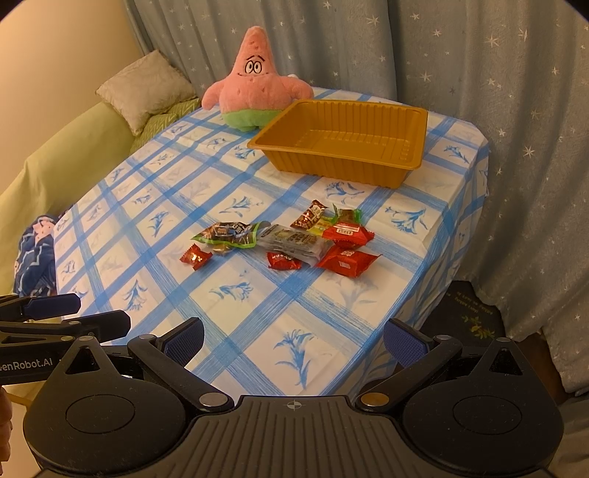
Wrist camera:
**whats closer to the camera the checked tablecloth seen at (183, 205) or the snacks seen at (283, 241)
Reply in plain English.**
The snacks is in front.

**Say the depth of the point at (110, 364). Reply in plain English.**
Looks like 2.4 inches.

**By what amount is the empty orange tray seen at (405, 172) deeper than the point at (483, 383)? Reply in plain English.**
Looks like 11.8 inches.

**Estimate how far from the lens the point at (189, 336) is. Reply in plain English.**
4.3 inches.

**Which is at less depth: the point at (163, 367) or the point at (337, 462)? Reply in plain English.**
The point at (337, 462) is in front.

